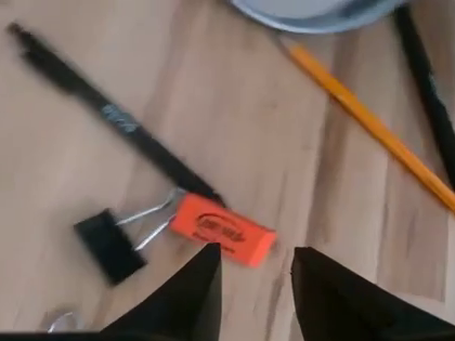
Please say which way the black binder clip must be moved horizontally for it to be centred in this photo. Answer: Right.
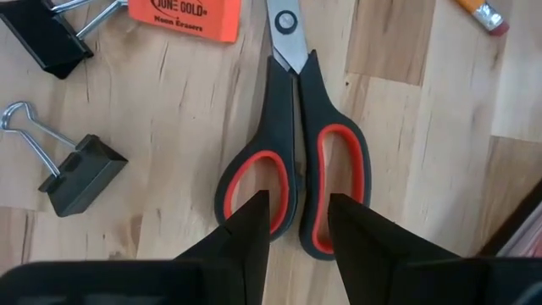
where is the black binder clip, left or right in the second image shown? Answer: Left.
